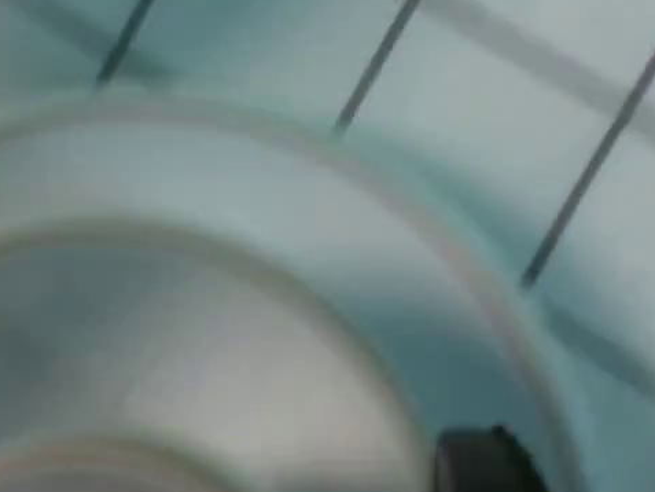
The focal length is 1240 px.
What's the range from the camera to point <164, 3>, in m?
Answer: 0.248 metres
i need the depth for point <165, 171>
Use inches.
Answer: 9.3 inches
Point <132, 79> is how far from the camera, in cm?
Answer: 24.9 centimetres
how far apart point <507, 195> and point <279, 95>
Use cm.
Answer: 5.0 centimetres
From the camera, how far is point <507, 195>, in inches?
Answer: 9.9 inches
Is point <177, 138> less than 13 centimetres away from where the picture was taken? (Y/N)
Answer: N
